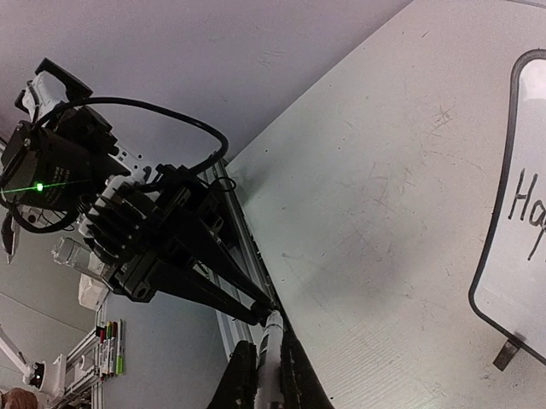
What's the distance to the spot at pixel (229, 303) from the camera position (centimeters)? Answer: 18.4 cm
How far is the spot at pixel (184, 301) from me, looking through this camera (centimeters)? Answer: 51.2 cm
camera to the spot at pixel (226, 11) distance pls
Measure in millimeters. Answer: 518 mm
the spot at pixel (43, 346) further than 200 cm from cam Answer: no
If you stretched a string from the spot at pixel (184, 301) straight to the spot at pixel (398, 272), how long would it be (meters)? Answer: 0.381 m
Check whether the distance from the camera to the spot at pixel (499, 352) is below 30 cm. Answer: yes
